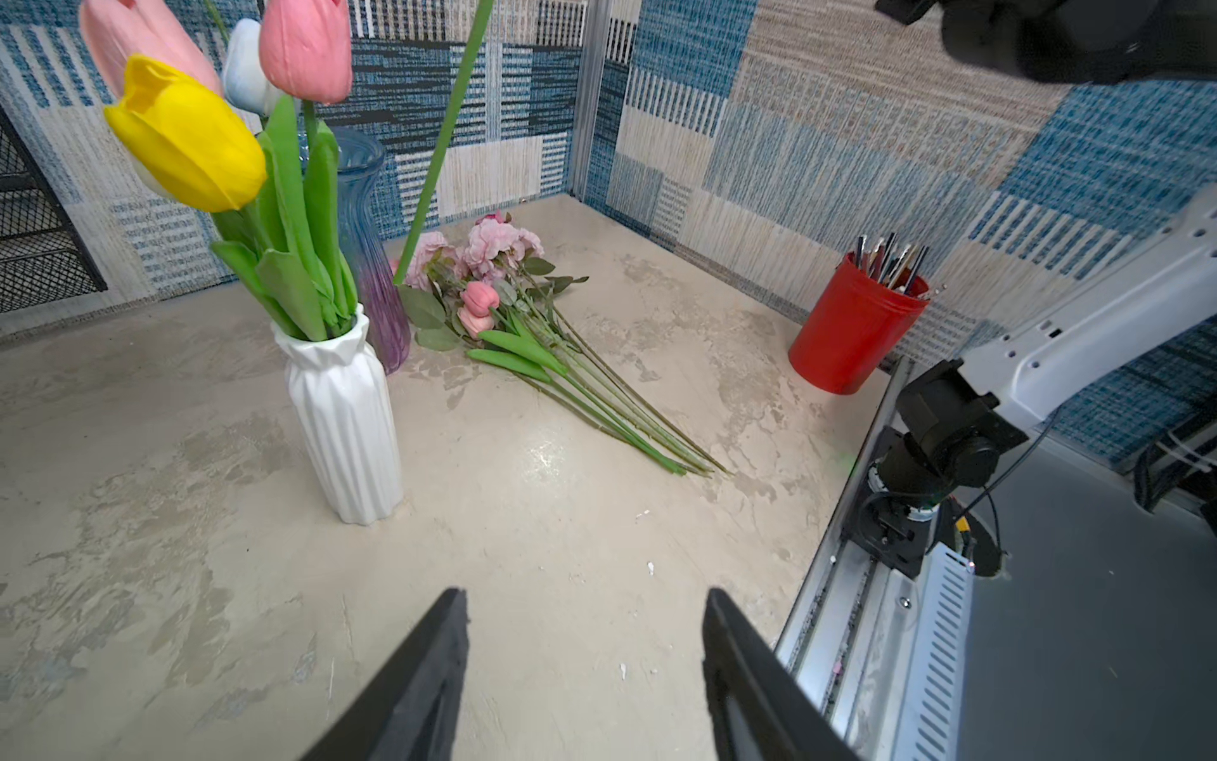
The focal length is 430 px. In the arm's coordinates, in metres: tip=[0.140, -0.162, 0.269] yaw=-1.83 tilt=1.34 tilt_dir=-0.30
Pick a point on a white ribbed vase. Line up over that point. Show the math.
White ribbed vase: pixel (343, 408)
Where the gripper would land: below the image
Error right in the image: about -0.142 m
Error up in the image: about 0.156 m
Image right, in the arm's axes = (cos(yaw), sin(yaw)) = (cos(-1.83), sin(-1.83)) = (-0.256, -0.967)
Image up, in the arm's axes = (-sin(yaw), cos(yaw)) = (0.967, -0.256)
Move = error right * image right + error up * image up = -0.142 * (-0.256, -0.967) + 0.156 * (0.967, -0.256) = (0.187, 0.097) m
Goal = tip + move = (0.140, -0.162) + (0.187, 0.097) = (0.327, -0.065) m
Distance to move = sqrt(0.187^2 + 0.097^2) = 0.211 m
Lined up before moving (within 0.02 m)? 0.211 >= 0.02, so no
